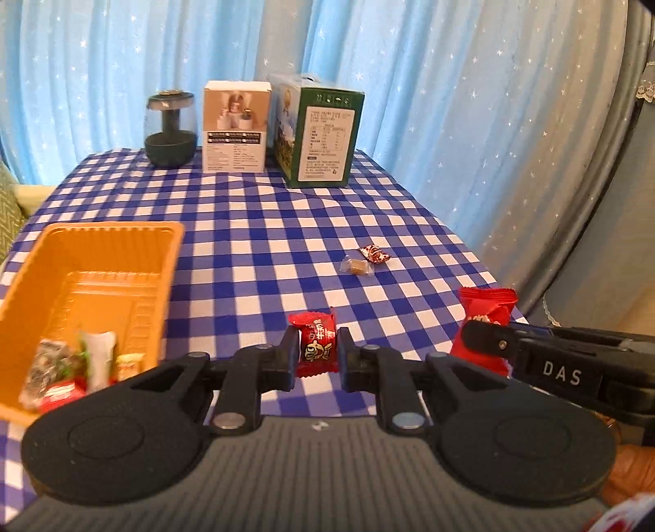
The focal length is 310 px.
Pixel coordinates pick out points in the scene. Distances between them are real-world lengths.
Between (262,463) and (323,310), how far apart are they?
0.325 meters

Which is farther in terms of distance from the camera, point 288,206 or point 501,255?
point 501,255

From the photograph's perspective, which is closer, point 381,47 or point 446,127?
point 381,47

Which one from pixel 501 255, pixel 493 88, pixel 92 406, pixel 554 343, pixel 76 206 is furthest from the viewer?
pixel 501 255

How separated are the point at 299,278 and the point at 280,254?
0.180 feet

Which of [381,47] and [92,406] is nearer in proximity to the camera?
[92,406]

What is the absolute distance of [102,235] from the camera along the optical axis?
322 mm

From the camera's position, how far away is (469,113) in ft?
2.585

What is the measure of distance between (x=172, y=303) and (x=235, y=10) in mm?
835

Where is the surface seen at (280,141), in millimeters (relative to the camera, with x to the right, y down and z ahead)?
(-82, -248, 609)

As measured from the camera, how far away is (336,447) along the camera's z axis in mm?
52

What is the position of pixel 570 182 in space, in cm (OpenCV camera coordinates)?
(96.1, -29.1, 84.7)

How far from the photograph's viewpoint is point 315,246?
1.524ft

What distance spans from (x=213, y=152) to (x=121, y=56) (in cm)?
57.5

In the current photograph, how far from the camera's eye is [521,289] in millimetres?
1204

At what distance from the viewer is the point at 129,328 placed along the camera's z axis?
0.294 metres

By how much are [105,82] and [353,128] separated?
2.756 feet

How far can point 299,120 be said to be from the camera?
0.506 metres

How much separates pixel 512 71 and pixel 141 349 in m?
1.128

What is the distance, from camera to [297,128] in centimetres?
51.4

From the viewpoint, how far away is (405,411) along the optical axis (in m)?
0.062

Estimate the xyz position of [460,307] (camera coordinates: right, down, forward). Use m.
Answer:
(0.206, 0.071, 0.407)

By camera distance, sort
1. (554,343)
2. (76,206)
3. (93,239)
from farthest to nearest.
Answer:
(76,206)
(93,239)
(554,343)
